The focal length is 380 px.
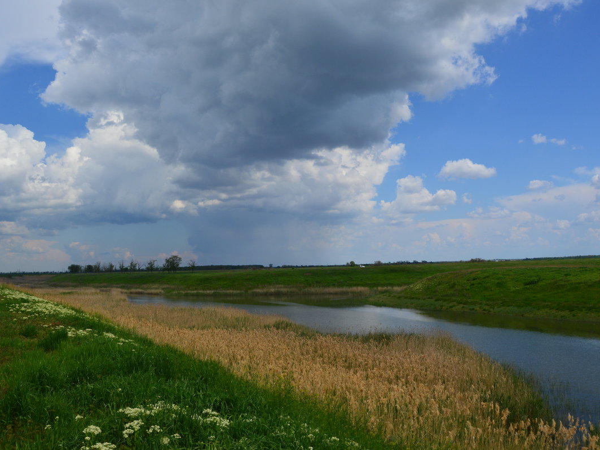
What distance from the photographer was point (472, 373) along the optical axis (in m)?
16.0

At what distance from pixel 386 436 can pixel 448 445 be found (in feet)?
4.97

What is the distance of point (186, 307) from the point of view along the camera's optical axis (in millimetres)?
43275

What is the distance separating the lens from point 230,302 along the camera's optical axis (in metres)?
66.0

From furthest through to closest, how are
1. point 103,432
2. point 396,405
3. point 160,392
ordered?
point 396,405 → point 160,392 → point 103,432

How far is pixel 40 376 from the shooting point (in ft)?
28.2

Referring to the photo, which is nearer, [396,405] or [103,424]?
[103,424]

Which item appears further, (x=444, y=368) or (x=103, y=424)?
(x=444, y=368)

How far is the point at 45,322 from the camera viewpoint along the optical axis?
56.6ft

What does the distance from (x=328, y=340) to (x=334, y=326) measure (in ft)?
44.0

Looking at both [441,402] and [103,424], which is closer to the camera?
[103,424]

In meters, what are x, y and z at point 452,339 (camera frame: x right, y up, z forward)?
(10.38, -7.84, 26.10)

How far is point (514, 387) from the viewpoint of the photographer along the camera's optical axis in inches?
593

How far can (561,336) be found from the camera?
99.2 ft

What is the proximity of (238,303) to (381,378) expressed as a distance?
51018 mm

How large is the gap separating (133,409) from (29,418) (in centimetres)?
191

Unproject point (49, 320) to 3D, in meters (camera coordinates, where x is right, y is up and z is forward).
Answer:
(-11.83, -4.51, 18.02)

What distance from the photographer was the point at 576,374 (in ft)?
63.8

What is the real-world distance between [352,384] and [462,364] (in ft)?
25.8

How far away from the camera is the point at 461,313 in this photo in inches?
1932

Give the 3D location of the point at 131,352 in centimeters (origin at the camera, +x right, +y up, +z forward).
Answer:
(-486, -368, 1103)

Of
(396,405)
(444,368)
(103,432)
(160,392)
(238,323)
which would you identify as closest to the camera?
(103,432)

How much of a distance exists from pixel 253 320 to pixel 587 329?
29.3 meters
